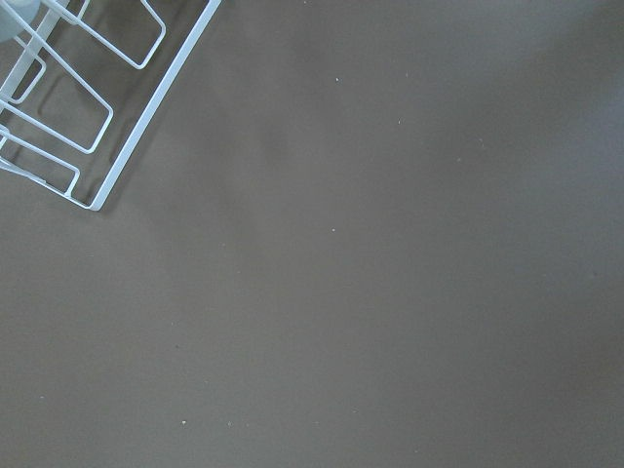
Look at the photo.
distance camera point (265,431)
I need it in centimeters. 37.0
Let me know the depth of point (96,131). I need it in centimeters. 40.0
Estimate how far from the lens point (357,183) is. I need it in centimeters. 38.5
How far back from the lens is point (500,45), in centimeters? 39.0
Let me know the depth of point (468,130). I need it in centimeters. 38.5
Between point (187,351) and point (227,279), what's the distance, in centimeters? 6.8
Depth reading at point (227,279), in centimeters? 38.2
